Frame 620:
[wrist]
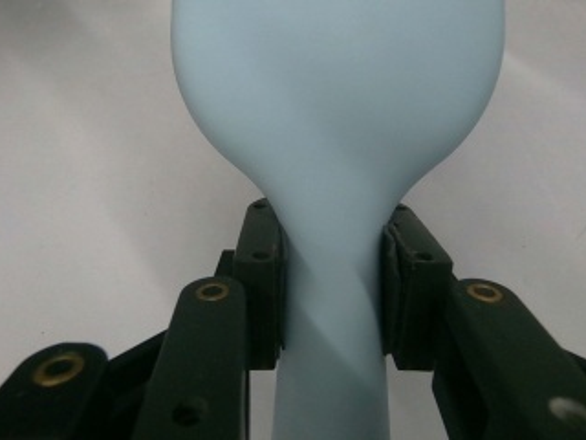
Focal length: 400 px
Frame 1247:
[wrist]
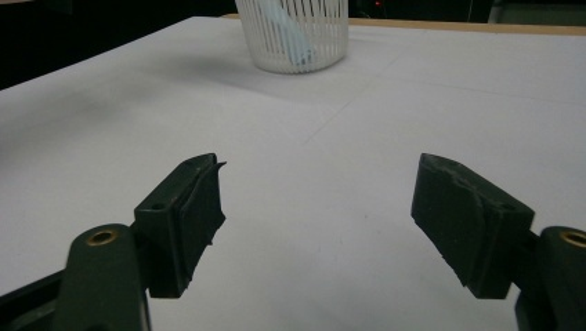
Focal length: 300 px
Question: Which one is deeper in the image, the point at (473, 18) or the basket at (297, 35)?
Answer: The point at (473, 18).

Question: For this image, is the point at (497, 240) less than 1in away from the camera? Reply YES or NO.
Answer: NO.

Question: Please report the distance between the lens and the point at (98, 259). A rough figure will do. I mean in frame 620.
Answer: 7in.

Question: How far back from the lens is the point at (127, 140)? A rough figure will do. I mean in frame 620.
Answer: 7in.

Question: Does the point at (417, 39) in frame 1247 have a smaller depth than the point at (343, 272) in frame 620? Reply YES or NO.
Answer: NO.

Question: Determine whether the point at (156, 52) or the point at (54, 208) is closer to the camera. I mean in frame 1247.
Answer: The point at (54, 208).

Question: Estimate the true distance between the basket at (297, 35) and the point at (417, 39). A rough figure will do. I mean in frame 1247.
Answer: 6in.

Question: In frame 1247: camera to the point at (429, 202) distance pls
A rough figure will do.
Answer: 4in.

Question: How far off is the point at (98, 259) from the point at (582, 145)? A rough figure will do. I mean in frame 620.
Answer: 8in.

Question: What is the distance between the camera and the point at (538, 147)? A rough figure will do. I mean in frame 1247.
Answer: 8in.

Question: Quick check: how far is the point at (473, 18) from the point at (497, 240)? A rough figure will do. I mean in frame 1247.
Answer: 64in.

